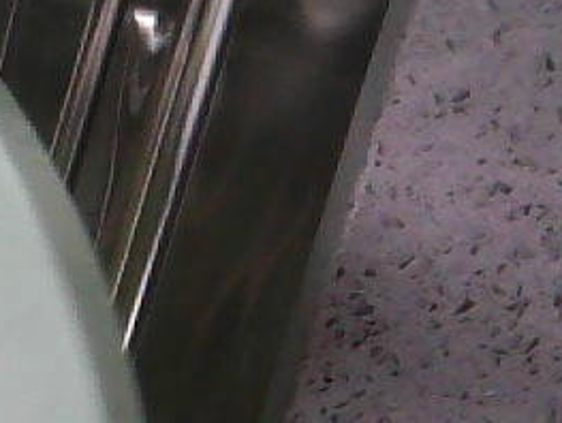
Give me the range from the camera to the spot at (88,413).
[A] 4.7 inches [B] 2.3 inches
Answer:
[A] 4.7 inches
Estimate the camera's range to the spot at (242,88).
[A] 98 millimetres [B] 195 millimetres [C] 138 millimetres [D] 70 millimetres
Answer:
[B] 195 millimetres
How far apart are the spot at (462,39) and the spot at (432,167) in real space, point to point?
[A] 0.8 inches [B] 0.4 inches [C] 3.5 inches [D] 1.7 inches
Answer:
[A] 0.8 inches
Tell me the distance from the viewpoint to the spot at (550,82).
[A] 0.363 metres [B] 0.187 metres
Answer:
[B] 0.187 metres
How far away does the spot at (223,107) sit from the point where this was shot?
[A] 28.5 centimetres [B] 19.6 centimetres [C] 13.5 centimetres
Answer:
[B] 19.6 centimetres
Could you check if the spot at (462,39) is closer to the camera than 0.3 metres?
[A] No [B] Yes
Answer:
[B] Yes
